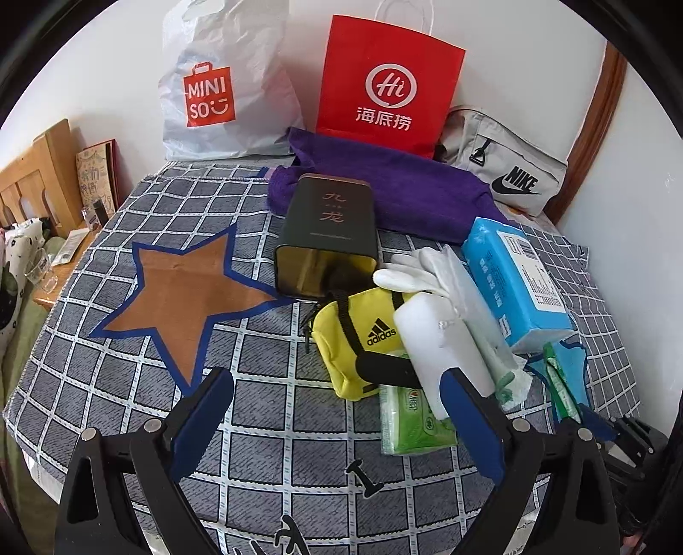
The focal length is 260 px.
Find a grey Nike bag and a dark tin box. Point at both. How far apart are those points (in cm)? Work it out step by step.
Grey Nike bag: at (523, 176), depth ≈ 40.5 cm
Dark tin box: at (325, 249), depth ≈ 18.7 cm
Difference in the image plane ≈ 45.5 cm
Depth difference = 40.5 - 18.7 = 21.8 cm
Total distance = sqrt(difference in the image plane^2 + depth difference^2) = sqrt(45.5^2 + 21.8^2) = 50.5 cm
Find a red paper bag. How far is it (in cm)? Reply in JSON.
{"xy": [389, 80], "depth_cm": 31.4}
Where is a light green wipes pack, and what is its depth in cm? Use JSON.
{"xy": [411, 430], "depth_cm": 14.6}
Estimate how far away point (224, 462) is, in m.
0.138
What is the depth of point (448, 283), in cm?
18.6
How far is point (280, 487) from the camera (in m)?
0.136
